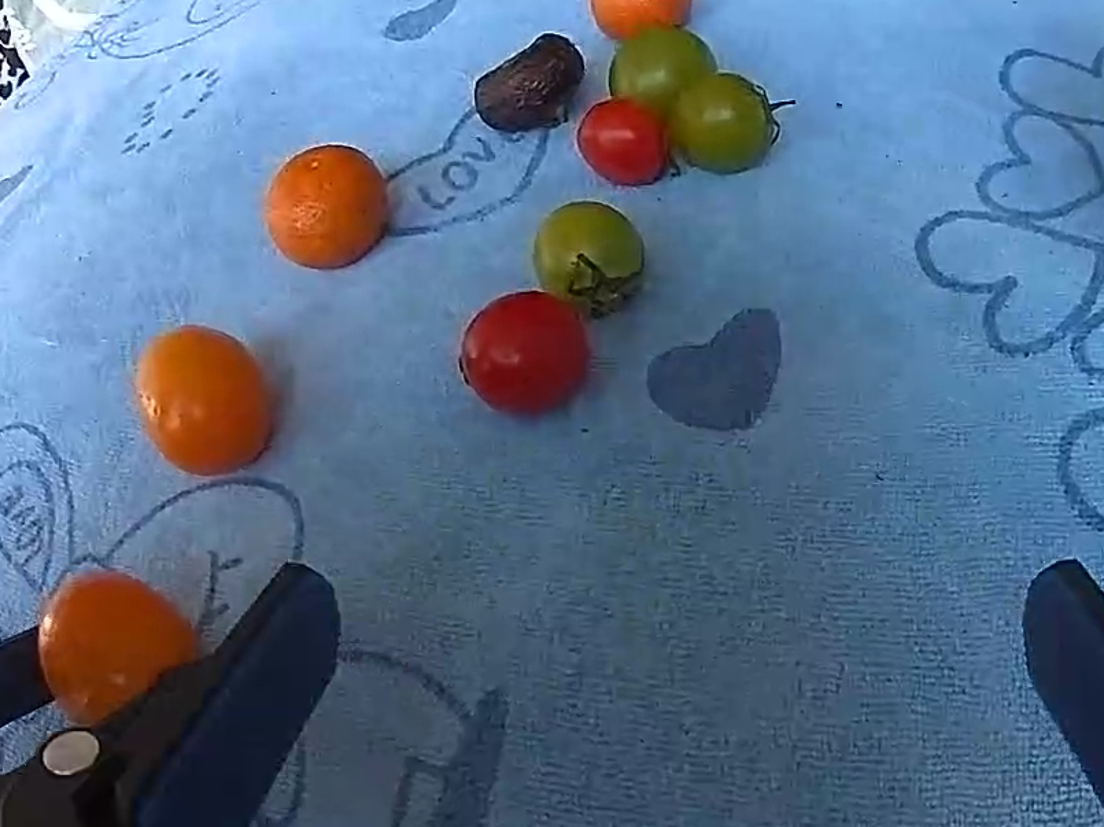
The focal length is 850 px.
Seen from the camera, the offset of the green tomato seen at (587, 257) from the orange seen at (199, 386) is 10 cm to the right, 3 cm up and 2 cm forward.
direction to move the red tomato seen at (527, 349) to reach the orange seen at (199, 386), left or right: left
